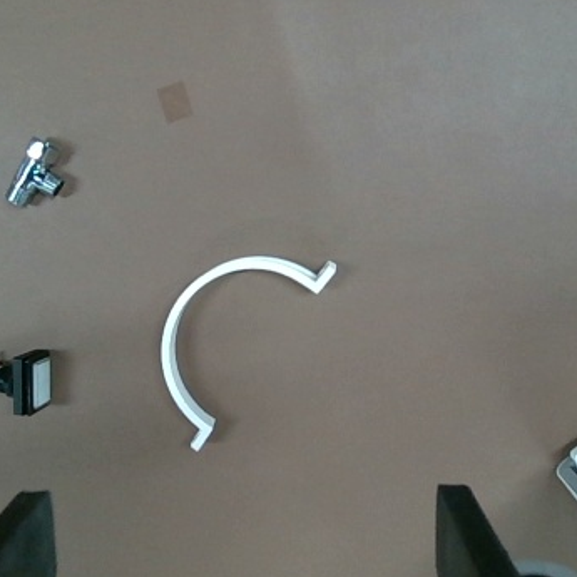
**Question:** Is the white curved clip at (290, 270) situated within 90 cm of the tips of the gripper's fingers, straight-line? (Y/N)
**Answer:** Y

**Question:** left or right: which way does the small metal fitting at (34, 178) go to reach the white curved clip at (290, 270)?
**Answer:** Right

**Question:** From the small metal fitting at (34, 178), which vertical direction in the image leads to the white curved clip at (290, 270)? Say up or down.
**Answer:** Down

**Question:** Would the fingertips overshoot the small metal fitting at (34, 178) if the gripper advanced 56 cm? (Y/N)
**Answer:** Y

